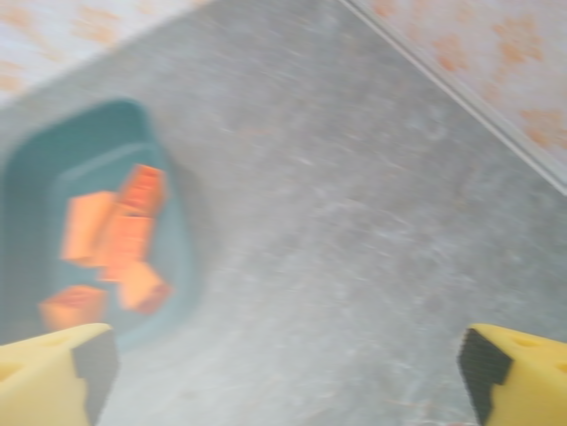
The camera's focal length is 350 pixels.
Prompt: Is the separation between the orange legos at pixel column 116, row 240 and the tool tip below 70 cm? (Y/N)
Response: Y.

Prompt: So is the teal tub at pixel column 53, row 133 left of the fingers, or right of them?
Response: left

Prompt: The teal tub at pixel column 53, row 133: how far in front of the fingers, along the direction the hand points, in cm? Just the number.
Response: 27.8

